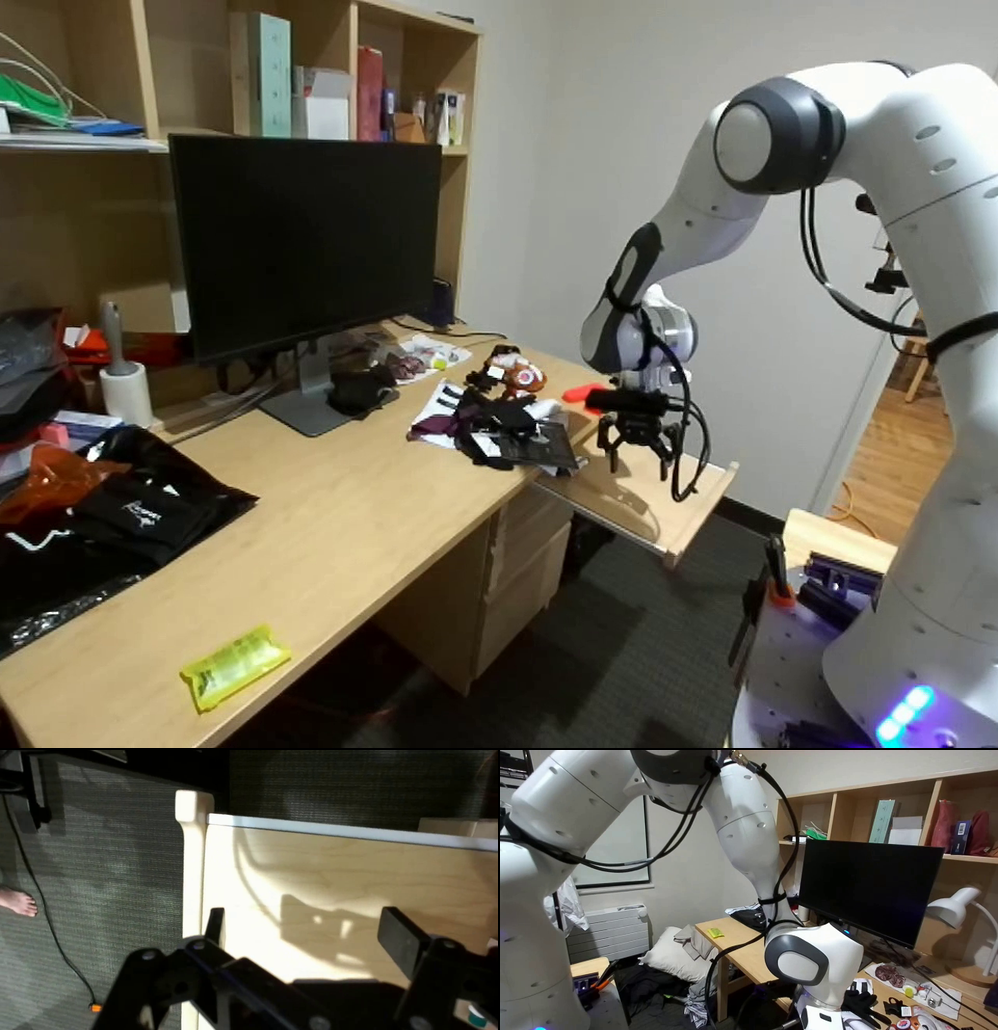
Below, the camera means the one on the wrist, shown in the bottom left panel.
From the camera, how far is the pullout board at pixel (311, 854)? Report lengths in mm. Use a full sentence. From where the picture was taken, the pullout board at pixel (311, 854) is about 235 mm away.
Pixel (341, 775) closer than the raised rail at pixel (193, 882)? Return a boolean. false
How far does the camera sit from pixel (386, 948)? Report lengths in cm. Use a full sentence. Pixel (386, 948) has a depth from the camera of 15.3 cm.
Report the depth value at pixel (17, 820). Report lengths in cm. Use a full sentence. Pixel (17, 820) lies at roughly 110.5 cm from the camera.
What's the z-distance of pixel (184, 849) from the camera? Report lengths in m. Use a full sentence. From where the picture was taken, pixel (184, 849) is about 0.261 m away.
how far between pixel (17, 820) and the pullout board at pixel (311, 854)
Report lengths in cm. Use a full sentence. Between pixel (17, 820) and the pullout board at pixel (311, 854), the distance is 131.3 cm.
